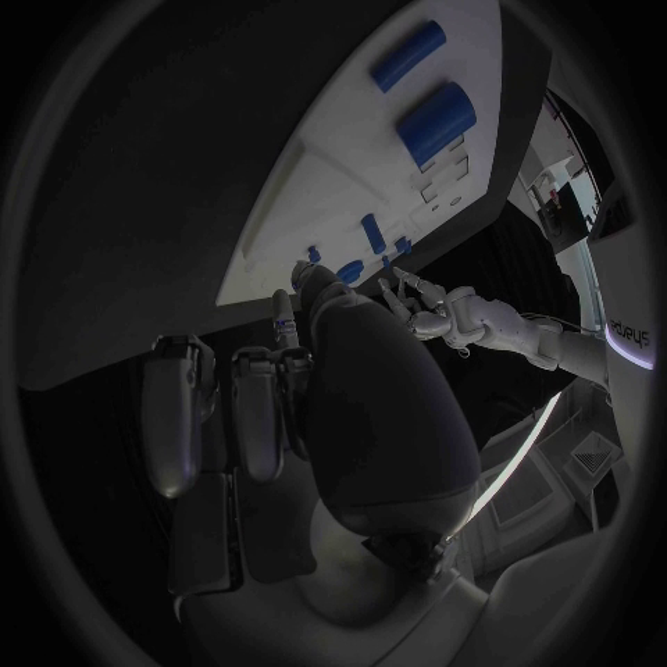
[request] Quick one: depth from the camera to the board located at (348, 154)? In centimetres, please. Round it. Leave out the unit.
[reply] 13
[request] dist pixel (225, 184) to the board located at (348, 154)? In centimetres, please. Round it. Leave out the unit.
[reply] 10
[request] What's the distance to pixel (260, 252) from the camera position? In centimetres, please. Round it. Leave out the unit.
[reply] 16
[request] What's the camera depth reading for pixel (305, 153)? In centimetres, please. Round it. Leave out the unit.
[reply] 10
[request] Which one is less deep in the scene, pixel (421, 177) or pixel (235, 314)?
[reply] pixel (421, 177)
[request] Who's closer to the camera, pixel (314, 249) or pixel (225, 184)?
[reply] pixel (225, 184)
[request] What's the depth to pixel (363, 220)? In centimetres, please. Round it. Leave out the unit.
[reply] 20
